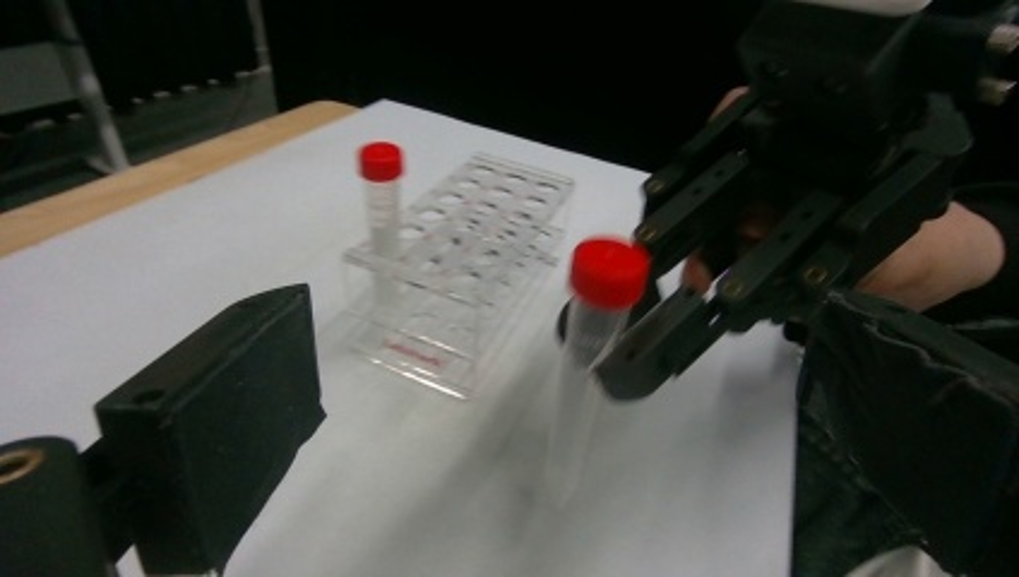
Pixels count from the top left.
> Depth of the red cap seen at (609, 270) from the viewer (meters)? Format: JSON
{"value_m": 0.140}
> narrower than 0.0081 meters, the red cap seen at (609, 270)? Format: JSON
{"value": false}
